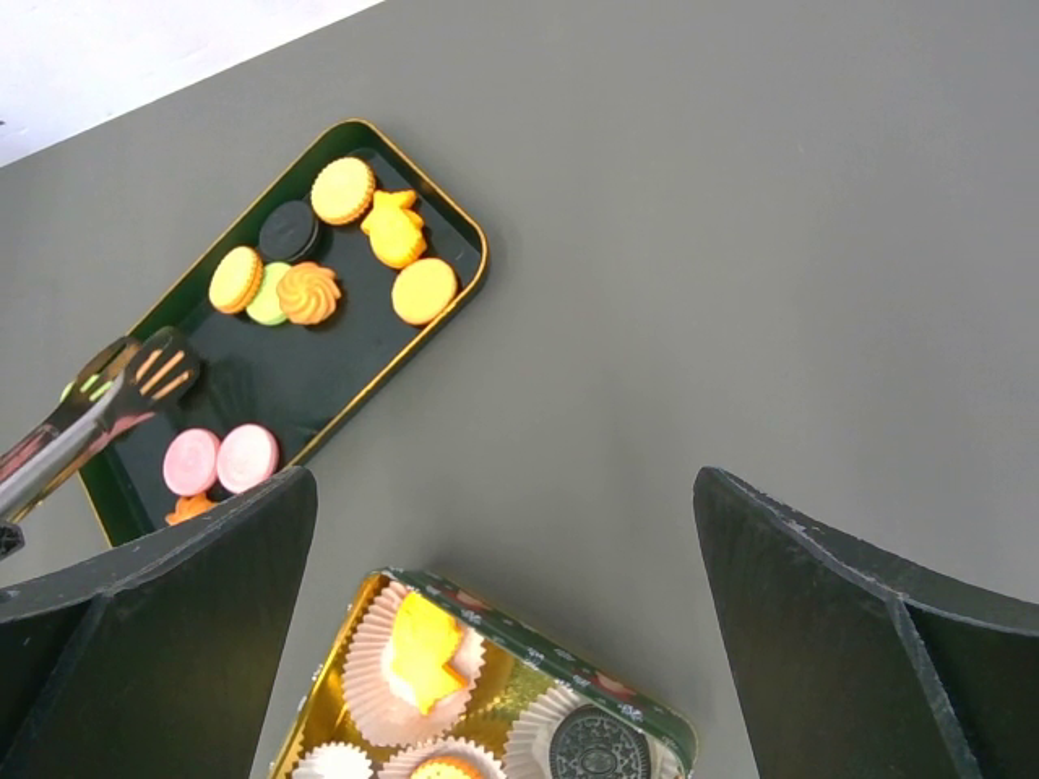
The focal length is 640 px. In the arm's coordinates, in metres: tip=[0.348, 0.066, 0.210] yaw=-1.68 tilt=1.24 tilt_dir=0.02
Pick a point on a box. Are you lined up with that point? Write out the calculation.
Box: pixel (536, 651)
Where the gripper would land, going straight down: (639, 555)
Gap right in the picture ≈ -0.043 m
Gap up in the picture ≈ -0.045 m
Picture right, in the arm's axes = (cos(yaw), sin(yaw)) = (cos(-1.68), sin(-1.68)) = (-0.109, -0.994)
Picture up, in the arm's axes = (-sin(yaw), cos(yaw)) = (0.994, -0.109)
Move = gap right × picture right + gap up × picture up = -0.043 × (-0.109, -0.994) + (-0.045) × (0.994, -0.109) = (-0.040, 0.048) m
Goal = tip + move = (0.348, 0.066) + (-0.040, 0.048) = (0.308, 0.114) m
Distance to move = √((-0.040)² + 0.048²) = 0.062 m
Lined up (within 0.02 m)? 0.062 ≥ 0.02, so no
